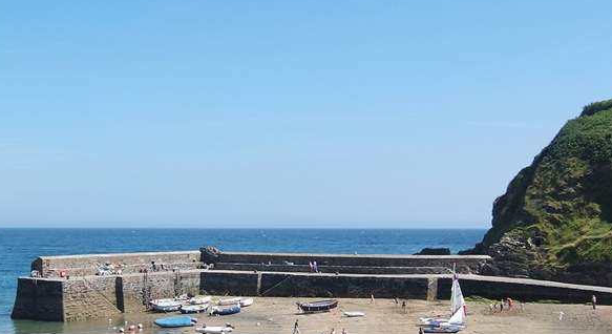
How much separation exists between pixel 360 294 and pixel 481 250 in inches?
614

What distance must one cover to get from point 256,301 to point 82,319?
11.8 m

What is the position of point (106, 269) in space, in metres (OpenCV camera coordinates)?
(-12.65, 6.49, 56.72)

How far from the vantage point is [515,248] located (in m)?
60.7

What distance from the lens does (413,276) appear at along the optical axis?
57052 millimetres

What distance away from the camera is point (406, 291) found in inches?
2240

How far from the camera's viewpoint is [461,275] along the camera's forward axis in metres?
58.1

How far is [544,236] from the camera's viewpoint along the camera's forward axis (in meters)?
61.2

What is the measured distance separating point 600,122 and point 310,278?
88.5 feet

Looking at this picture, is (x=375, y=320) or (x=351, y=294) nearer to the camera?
(x=375, y=320)

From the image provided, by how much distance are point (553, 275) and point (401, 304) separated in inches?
407

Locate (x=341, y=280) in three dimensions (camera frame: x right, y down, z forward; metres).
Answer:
(2.27, 7.34, 58.49)

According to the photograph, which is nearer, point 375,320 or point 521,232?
point 375,320

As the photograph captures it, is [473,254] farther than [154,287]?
Yes

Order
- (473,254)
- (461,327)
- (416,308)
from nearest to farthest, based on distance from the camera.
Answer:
(461,327) < (416,308) < (473,254)

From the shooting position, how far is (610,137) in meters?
67.0

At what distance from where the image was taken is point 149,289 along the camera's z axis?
56.5 meters

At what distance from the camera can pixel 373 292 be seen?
2270 inches

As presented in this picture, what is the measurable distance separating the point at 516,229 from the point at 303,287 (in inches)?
593

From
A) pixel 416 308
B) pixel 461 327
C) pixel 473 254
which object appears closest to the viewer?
pixel 461 327

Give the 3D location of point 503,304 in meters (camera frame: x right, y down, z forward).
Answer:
(11.14, 7.81, 52.27)

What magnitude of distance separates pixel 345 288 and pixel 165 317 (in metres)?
12.5

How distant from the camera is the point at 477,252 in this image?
69.9 m
